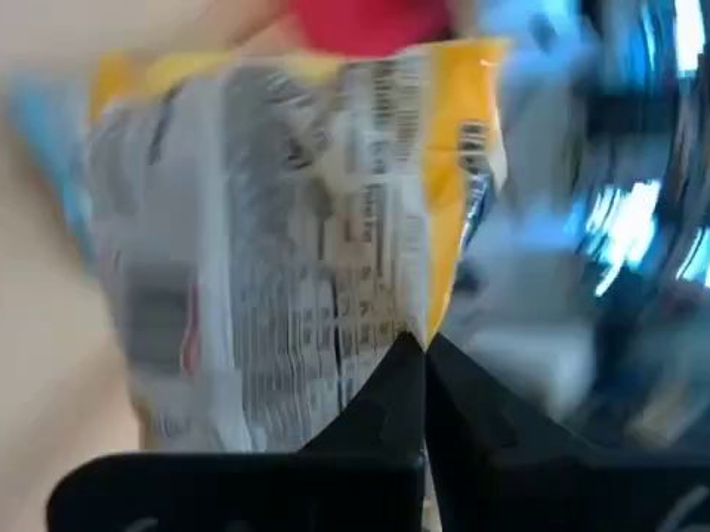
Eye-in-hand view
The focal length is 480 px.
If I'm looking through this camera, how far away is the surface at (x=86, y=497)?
3.6 cm
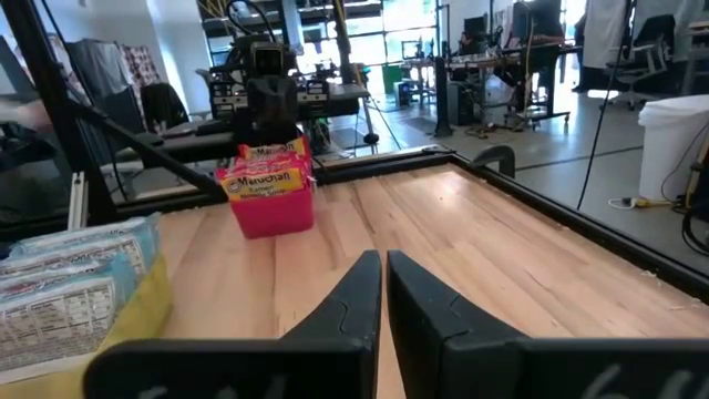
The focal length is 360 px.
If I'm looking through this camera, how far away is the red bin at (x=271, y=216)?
54.7 cm
